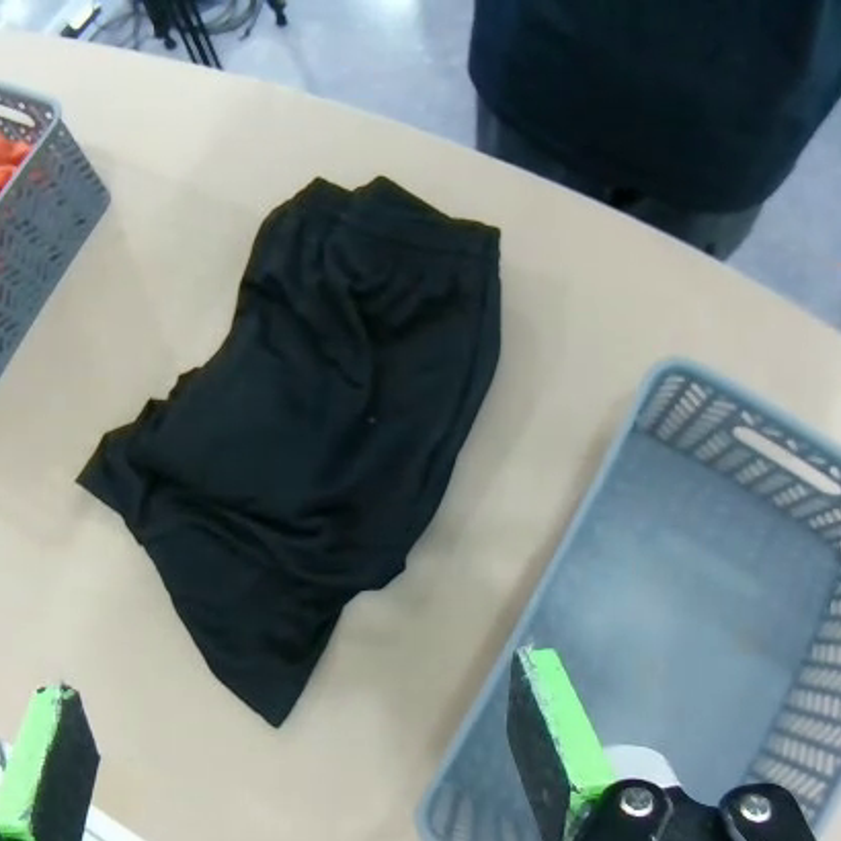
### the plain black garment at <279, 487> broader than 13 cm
yes

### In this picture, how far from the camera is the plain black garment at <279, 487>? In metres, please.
Depth: 0.491 m.

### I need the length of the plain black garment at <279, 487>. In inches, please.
I make the plain black garment at <279, 487> about 13.0 in.

